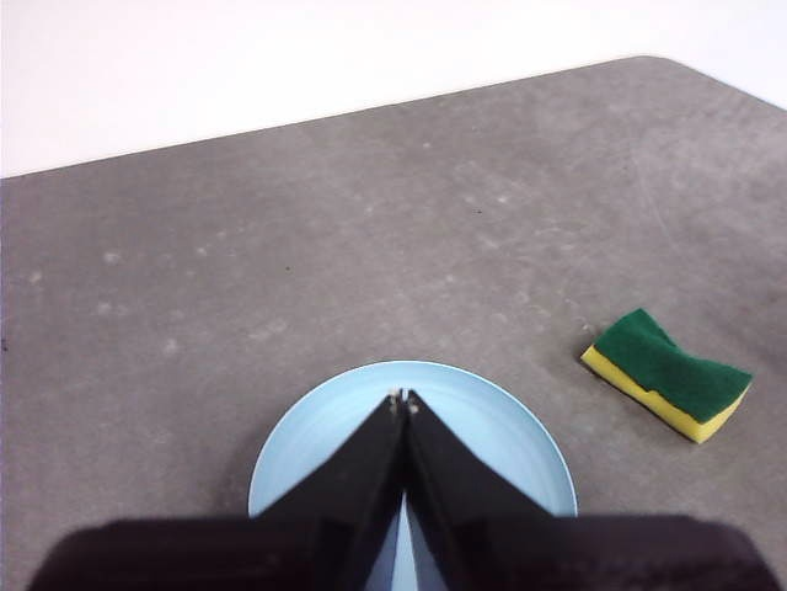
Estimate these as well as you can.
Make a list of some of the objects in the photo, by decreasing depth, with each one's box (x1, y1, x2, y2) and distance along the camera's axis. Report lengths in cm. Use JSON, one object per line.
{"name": "green and yellow sponge", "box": [582, 309, 753, 443], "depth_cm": 44.0}
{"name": "light blue plate", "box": [248, 361, 577, 591], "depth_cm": 40.6}

